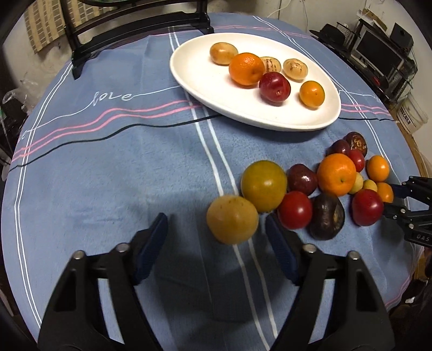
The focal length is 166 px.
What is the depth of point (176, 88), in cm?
19.7
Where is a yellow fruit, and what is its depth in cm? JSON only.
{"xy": [232, 220], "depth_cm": 10.3}
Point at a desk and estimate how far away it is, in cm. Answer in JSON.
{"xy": [108, 167], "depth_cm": 14.2}
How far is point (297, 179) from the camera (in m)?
0.133
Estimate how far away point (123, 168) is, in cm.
14.4
